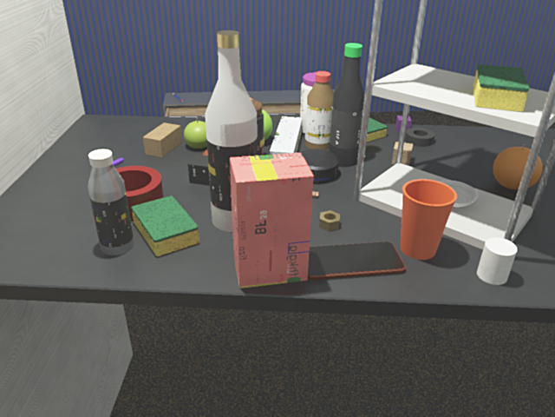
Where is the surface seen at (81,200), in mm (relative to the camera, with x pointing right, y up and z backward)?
(-346, 15, -882)

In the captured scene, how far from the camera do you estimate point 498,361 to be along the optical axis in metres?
1.68

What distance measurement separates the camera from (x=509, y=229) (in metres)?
0.73

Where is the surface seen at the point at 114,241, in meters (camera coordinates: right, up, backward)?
(-0.240, -0.049, -0.737)

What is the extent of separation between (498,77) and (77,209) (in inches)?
27.38

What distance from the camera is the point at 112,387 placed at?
4.918 feet

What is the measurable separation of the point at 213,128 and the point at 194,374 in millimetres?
1124

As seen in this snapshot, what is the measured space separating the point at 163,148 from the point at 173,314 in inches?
38.66

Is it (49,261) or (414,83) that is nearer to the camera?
(49,261)

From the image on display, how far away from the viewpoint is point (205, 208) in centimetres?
86.6

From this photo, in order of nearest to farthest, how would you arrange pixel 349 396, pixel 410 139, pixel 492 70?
pixel 492 70 < pixel 410 139 < pixel 349 396

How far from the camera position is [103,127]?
3.796ft

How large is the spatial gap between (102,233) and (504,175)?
2.282 ft

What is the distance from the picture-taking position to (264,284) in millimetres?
695

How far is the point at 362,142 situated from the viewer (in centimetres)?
83.3

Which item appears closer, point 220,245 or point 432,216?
point 432,216

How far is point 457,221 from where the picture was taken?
0.81m
